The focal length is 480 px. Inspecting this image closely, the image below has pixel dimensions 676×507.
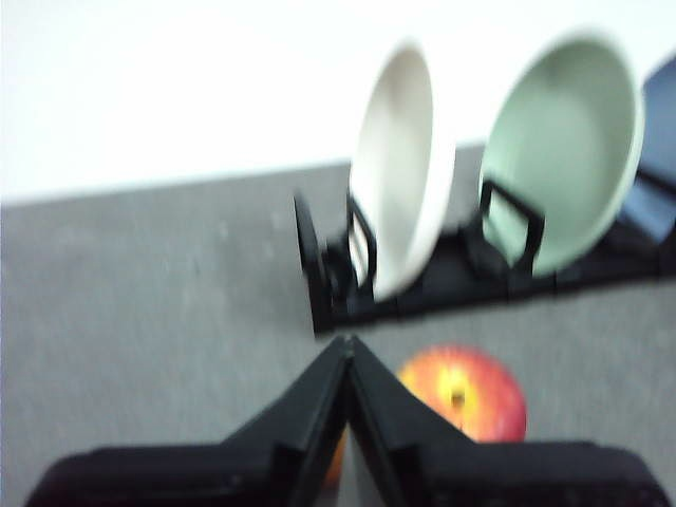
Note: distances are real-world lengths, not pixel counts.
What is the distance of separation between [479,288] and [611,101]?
0.17 m

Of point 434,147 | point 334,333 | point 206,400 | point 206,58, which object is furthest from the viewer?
point 206,58

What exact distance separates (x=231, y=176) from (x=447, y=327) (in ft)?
1.51

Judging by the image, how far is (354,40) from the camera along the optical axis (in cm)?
68.5

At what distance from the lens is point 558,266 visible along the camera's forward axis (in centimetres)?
39.6

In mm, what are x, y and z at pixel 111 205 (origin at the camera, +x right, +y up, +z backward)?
(-319, 66, -657)

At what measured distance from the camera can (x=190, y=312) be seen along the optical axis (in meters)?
0.43

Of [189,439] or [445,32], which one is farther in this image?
[445,32]

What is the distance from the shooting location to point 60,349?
39.5cm

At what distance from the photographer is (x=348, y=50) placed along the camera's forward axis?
0.69m

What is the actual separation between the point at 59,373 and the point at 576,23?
0.82 metres

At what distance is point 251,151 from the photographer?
0.73 meters

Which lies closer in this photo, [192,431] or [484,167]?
[192,431]

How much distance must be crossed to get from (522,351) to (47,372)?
0.36 metres

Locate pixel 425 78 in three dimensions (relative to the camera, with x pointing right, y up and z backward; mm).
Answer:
(55, 123, -336)

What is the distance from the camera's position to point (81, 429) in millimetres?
320

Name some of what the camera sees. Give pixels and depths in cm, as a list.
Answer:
- apple [465,392]: 25.3 cm

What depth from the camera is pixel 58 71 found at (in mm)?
629
